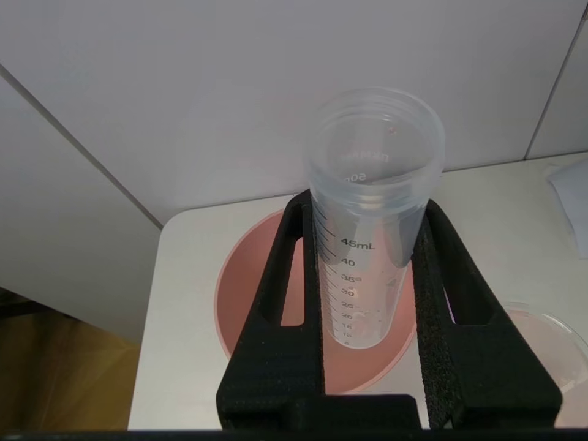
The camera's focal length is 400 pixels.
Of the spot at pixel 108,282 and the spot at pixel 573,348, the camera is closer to the spot at pixel 573,348.
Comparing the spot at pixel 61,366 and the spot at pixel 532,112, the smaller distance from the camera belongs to the spot at pixel 532,112.
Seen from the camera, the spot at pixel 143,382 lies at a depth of 35.5 centimeters.
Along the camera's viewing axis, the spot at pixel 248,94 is 30.7 centimeters out.
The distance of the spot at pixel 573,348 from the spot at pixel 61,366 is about 134.8 centimeters.
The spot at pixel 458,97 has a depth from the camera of 31.3 centimeters.
